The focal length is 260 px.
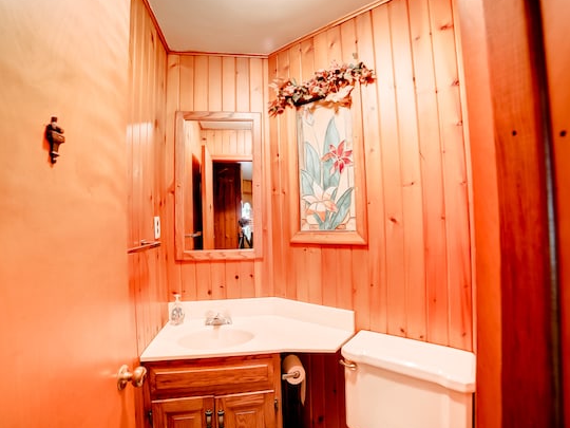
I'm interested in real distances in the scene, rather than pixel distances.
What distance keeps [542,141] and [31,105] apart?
0.78 metres

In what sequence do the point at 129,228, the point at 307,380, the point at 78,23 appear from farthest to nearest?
1. the point at 307,380
2. the point at 129,228
3. the point at 78,23

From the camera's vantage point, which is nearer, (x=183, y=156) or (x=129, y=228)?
(x=129, y=228)

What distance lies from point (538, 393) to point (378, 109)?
1.26m

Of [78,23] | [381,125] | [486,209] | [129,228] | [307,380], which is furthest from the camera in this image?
[307,380]

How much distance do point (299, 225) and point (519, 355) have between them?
49.4 inches

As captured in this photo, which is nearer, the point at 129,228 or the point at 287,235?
the point at 129,228

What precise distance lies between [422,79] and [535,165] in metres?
1.10

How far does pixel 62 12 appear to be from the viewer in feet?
1.73

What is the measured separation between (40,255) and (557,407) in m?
0.79

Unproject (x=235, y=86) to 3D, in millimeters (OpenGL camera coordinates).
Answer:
(-318, 831, -1645)

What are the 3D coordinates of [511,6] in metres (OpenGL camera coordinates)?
(0.29, 0.26, -0.32)

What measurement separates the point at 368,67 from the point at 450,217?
33.9 inches

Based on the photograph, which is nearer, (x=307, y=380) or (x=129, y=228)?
(x=129, y=228)

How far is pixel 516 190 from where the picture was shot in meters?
0.32

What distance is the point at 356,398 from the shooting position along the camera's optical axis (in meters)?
1.11

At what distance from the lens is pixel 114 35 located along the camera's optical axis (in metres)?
0.74

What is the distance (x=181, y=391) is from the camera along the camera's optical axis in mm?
1167

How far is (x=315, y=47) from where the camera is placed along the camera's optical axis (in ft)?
4.92

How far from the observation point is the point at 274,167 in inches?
64.3

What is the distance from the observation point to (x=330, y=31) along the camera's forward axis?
1.45 metres

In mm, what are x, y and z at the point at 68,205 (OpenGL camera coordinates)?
(-458, 19, -540)

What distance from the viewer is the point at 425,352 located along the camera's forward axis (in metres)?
1.10
